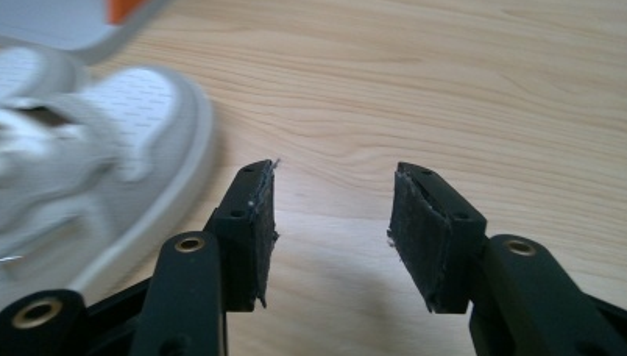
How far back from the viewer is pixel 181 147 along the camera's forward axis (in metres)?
0.14

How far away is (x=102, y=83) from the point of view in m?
0.15

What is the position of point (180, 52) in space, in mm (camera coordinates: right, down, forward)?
(-85, -80, 213)

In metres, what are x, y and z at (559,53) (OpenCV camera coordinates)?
(0.138, -0.070, 0.192)

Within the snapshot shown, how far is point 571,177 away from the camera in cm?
15.0

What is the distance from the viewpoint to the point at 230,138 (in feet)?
0.56

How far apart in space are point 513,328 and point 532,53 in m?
0.19

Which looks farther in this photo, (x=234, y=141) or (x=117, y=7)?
(x=117, y=7)

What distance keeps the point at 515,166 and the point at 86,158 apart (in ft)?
0.57

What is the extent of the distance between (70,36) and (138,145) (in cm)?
14.3

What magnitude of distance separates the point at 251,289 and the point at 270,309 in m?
0.05

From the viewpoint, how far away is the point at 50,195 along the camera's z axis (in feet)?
0.35

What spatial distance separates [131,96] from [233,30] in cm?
10.5

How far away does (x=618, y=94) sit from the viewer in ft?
0.57

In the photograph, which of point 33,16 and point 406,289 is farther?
point 33,16

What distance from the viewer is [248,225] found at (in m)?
0.07

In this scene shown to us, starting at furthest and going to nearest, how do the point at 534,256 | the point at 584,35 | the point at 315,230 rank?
the point at 584,35 → the point at 315,230 → the point at 534,256

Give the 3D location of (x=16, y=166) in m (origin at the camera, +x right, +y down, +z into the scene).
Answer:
(-0.092, -0.004, 0.103)

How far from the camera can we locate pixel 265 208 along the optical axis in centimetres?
9.2

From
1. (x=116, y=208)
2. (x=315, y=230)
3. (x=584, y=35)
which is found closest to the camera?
(x=116, y=208)

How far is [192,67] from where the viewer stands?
20.4 cm

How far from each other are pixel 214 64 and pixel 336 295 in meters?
0.15

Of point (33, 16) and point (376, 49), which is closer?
point (376, 49)
